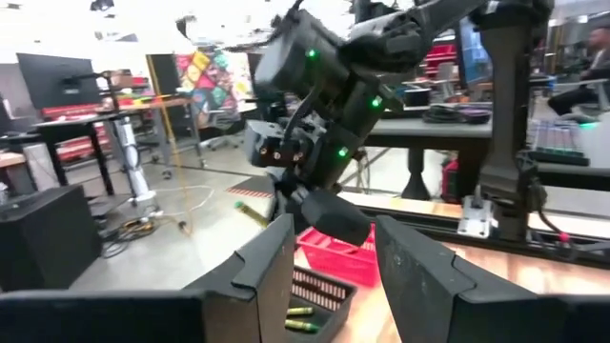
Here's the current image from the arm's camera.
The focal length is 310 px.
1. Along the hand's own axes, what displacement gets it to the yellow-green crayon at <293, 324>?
Left by 0.031 meters / down by 0.282 meters / forward by 0.229 meters
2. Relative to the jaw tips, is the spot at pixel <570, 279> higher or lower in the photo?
Lower
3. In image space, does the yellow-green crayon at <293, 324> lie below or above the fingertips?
Below
